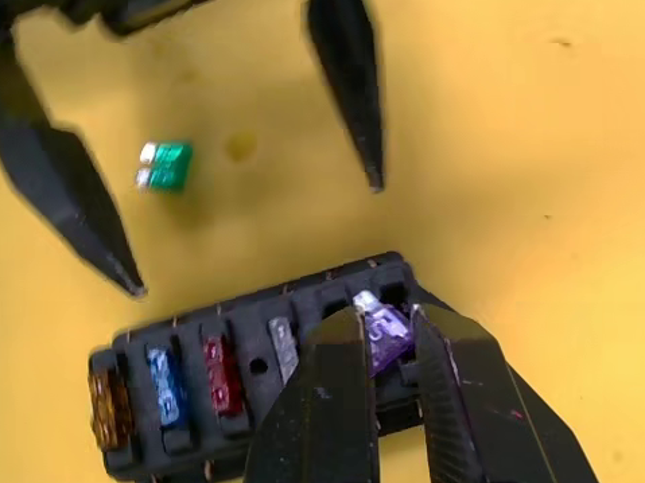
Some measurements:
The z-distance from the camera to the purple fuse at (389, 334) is 13.3 cm.
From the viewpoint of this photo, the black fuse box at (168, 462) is 13.2 cm away.
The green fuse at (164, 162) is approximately 1.6 cm in width.
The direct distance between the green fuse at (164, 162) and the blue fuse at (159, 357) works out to 7.5 cm.
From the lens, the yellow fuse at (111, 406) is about 13.2 cm away.
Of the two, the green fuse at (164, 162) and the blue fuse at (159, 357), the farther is the green fuse.
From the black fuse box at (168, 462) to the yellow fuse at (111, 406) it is 2.0 cm.
